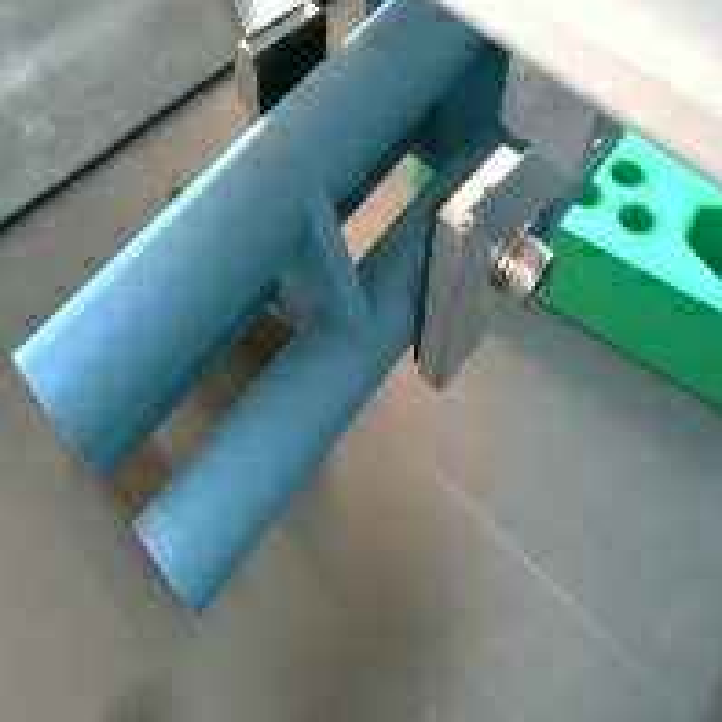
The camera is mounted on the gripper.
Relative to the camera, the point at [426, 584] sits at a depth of 29.0 cm.
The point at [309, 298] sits 12.6 cm from the camera.
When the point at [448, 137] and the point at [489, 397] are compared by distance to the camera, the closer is the point at [448, 137].
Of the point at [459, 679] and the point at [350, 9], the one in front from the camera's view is the point at [459, 679].
